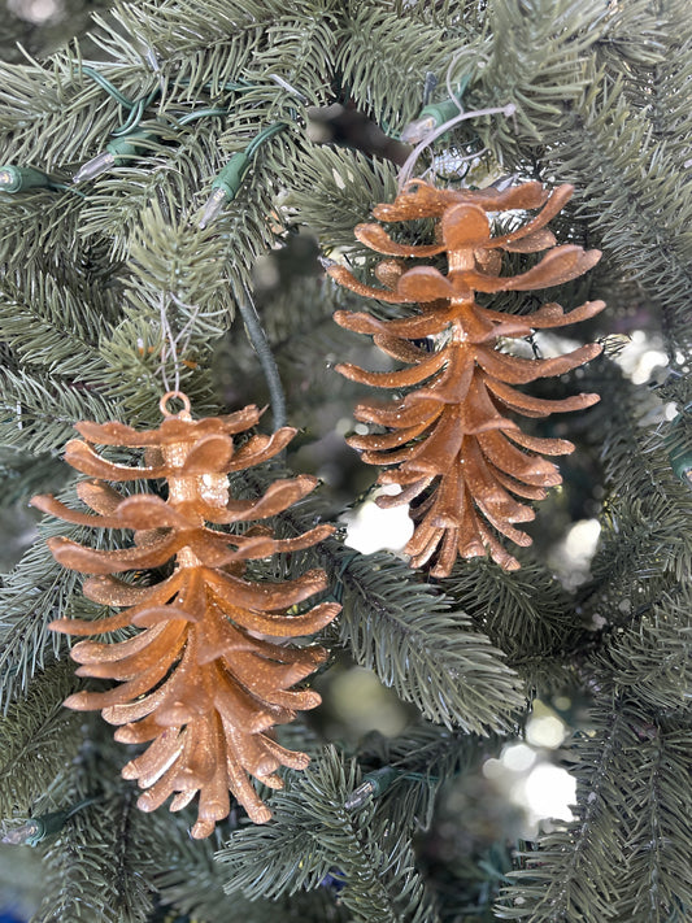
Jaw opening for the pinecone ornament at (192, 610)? 7.2 cm or so.
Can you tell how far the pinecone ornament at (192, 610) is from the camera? It's about 26.2 cm away.
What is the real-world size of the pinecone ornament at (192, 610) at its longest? I'd put the pinecone ornament at (192, 610) at 11.2 cm.
